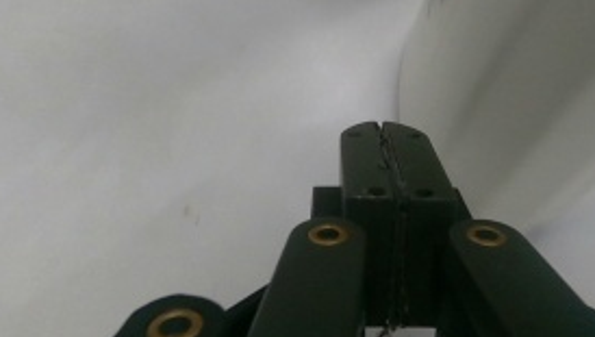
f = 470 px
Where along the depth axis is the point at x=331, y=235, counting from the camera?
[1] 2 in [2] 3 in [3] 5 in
[2] 3 in

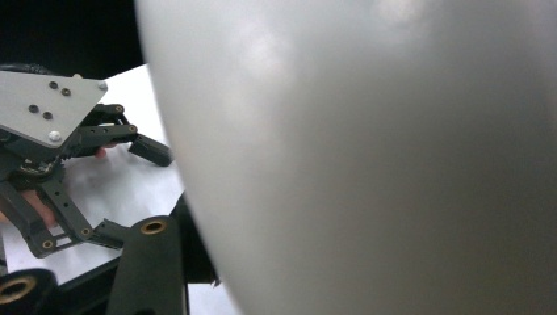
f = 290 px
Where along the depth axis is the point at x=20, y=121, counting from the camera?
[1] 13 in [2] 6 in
[2] 6 in

